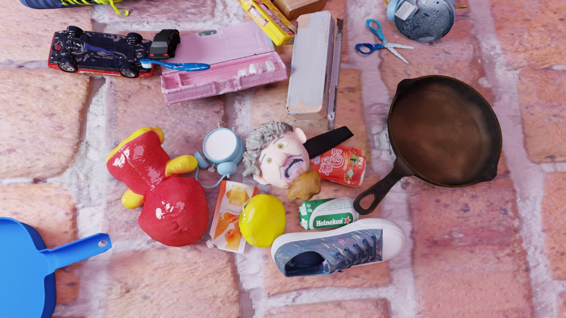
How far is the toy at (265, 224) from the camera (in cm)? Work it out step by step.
Edges: (262, 194), (262, 247)
Actual size ≈ 9.4 cm
Apparent size = 247 - 194 = 53 px
Focal length ≈ 410 px
Depth = focal length * actual size / apparent size = 410 * 9.4 / 53 = 72.7 cm
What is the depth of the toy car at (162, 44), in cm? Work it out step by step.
Edges: (152, 42), (179, 42)
Actual size ≈ 5.3 cm
Apparent size = 179 - 152 = 27 px
Depth = focal length * actual size / apparent size = 410 * 5.3 / 27 = 80.5 cm
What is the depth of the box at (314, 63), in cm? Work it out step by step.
Edges: (320, 11), (310, 118)
Actual size ≈ 20.7 cm
Apparent size = sqrt((320 - 310)^2 + (118 - 11)^2) = 107 px
Depth = focal length * actual size / apparent size = 410 * 20.7 / 107 = 79.3 cm
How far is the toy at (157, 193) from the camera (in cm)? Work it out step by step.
Edges: (125, 139), (201, 239)
Actual size ≈ 21.2 cm
Apparent size = sqrt((201 - 125)^2 + (239 - 139)^2) = 126 px
Depth = focal length * actual size / apparent size = 410 * 21.2 / 126 = 69.0 cm
